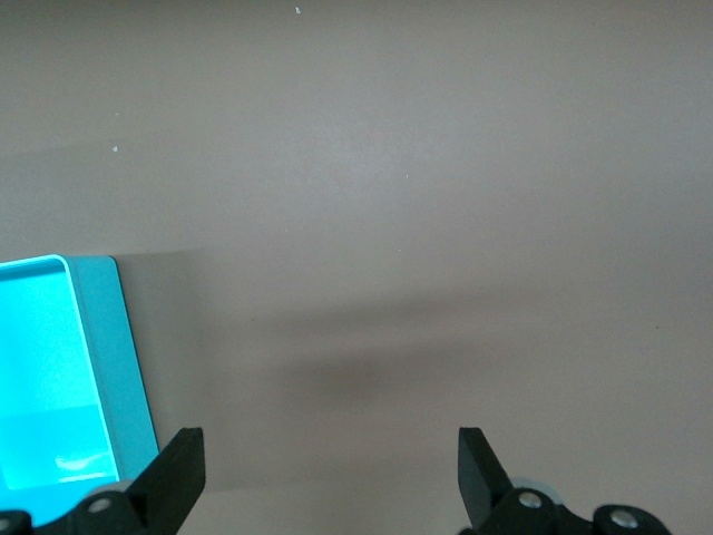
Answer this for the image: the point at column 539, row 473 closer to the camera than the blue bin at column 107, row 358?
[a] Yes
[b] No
b
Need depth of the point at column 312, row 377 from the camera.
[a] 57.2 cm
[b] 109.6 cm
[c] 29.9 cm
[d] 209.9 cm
a
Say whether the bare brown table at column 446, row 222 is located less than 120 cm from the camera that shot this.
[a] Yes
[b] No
a
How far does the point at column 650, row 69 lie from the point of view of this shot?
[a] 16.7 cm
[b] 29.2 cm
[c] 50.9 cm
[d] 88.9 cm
c
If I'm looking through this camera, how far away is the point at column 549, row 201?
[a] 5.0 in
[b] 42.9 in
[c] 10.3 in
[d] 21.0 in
d
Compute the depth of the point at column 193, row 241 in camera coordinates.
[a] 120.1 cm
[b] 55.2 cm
b
